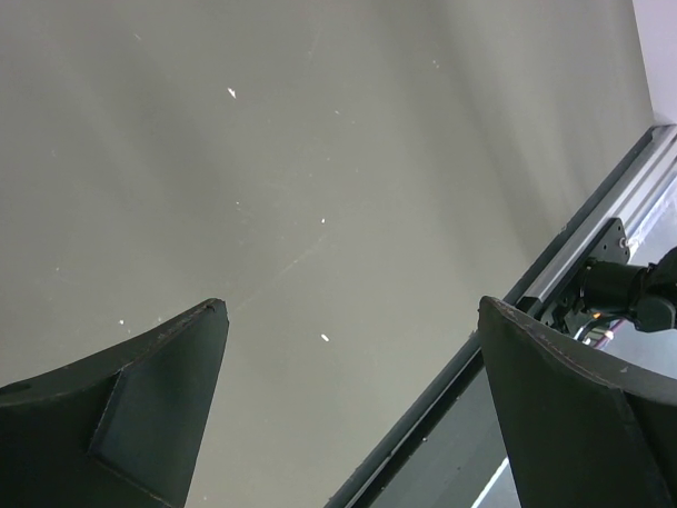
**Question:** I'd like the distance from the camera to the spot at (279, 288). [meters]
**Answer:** 0.311 m

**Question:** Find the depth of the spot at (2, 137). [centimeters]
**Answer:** 22.0 cm

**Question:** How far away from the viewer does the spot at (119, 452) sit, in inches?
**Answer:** 3.3 in

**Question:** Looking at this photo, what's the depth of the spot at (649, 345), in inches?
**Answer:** 25.6 in

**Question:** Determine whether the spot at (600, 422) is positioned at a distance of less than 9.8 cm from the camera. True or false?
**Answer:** true

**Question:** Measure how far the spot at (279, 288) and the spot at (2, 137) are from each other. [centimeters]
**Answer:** 17.7 cm

